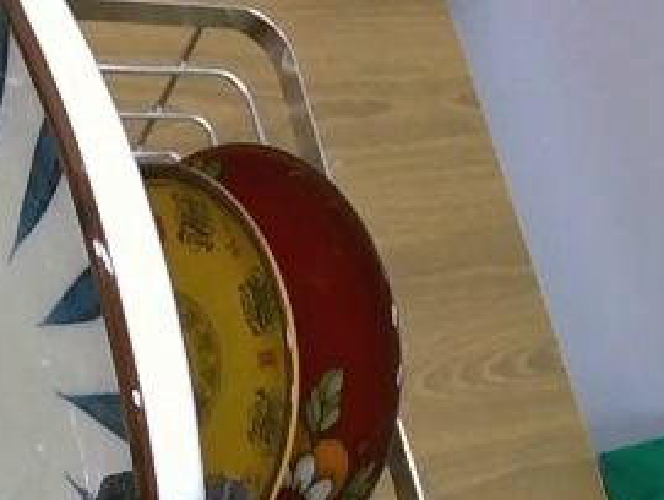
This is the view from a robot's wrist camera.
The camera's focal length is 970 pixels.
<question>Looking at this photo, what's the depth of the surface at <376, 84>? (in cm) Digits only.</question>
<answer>58.6</answer>
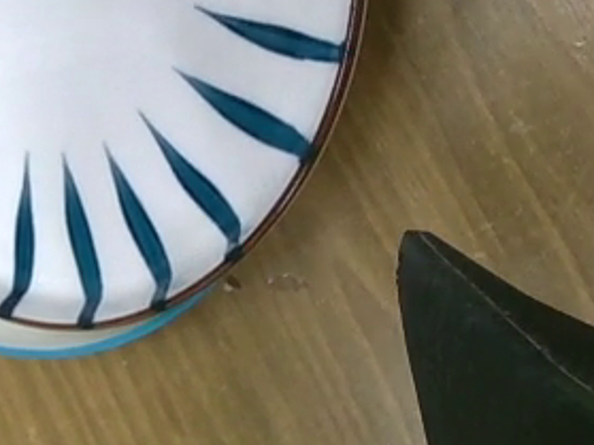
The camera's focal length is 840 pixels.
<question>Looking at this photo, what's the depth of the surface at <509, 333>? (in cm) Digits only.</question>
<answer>10.1</answer>
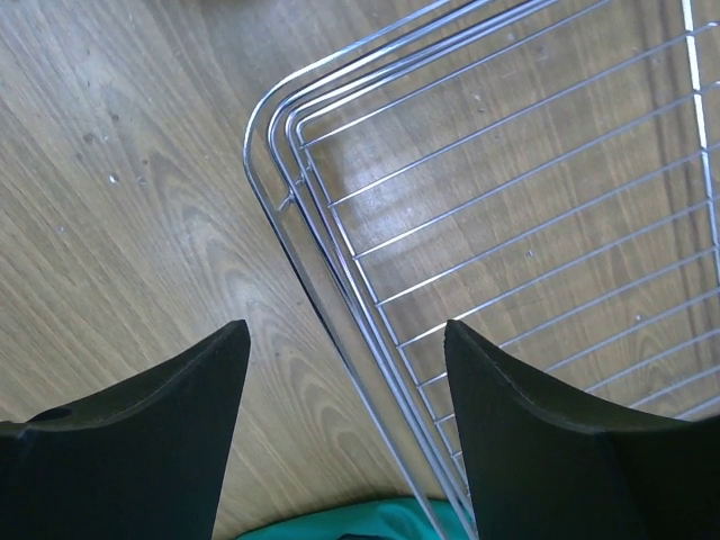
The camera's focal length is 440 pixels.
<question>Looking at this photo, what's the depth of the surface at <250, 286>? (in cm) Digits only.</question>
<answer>25.0</answer>
